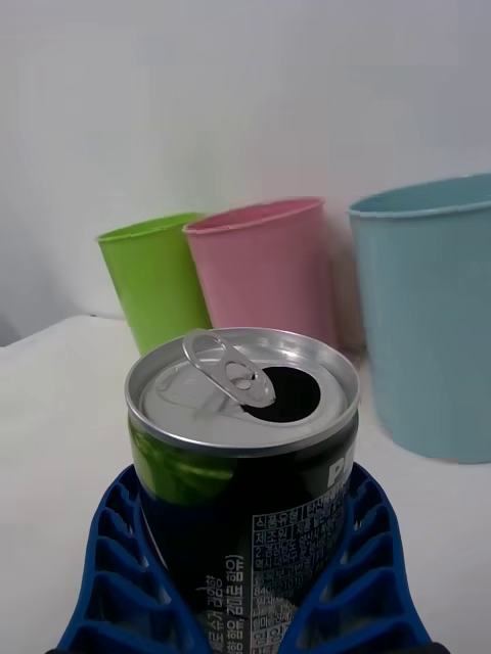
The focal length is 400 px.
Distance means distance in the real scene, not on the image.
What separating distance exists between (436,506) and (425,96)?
0.372 metres

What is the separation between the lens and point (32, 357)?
840 mm

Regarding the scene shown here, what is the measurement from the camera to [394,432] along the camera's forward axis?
388 millimetres

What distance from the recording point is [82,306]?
1011 millimetres

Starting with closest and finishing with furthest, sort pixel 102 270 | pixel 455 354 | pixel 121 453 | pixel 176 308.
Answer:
pixel 455 354
pixel 121 453
pixel 176 308
pixel 102 270

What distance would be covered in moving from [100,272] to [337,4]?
66.5cm

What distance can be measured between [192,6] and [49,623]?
644 mm

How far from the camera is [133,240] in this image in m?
0.516

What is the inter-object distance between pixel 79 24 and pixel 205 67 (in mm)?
253

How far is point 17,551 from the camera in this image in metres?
0.363

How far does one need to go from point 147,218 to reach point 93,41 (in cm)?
26.8

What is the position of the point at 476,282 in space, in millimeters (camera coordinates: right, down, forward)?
(167, -34, 284)

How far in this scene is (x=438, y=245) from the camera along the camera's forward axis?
28.0 centimetres

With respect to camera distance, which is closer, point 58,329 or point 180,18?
point 180,18

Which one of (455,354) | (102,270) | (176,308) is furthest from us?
(102,270)

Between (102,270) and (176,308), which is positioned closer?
(176,308)

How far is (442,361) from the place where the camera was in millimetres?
320

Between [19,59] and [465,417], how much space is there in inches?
35.47

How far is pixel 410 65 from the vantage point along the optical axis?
37.9 centimetres

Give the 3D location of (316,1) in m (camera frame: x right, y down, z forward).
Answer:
(0.076, -0.333, 0.402)

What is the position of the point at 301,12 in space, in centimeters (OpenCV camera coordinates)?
(6.3, -33.2, 41.5)

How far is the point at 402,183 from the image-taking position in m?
0.432

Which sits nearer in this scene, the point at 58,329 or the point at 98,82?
the point at 98,82
